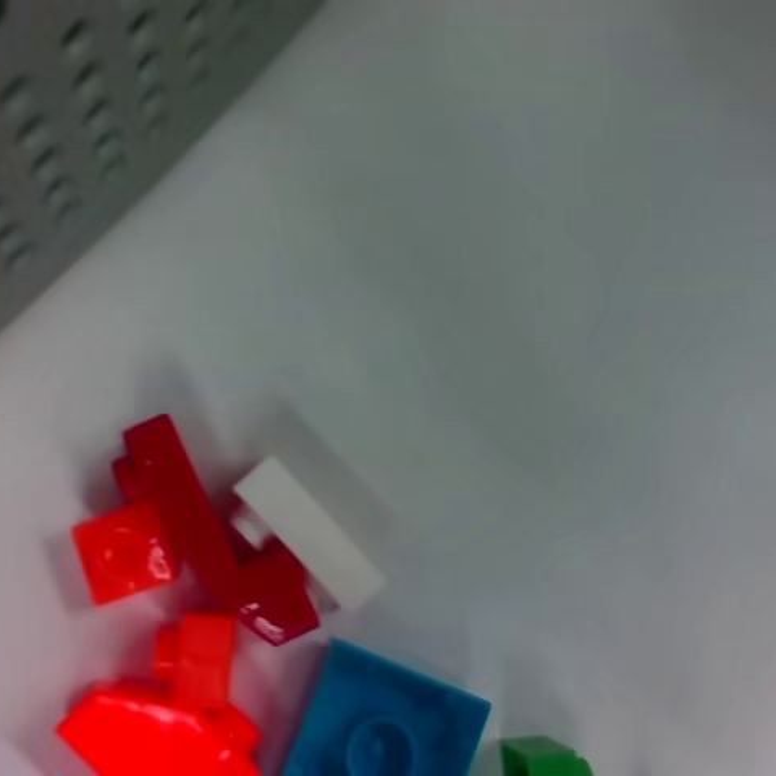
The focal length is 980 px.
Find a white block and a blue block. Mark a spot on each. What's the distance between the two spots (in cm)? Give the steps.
White block: at (270, 492), depth ~ 18.0 cm
Blue block: at (382, 718), depth ~ 18.2 cm
Offset in the image plane ~ 4.6 cm
Depth offset = 18.2 - 18.0 = 0.2 cm
Distance = sqrt(offset in the image plane**2 + depth offset**2) = sqrt(4.6**2 + 0.2**2) = 4.6 cm
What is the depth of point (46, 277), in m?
0.174
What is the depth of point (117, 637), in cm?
18.6
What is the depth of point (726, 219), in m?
0.213
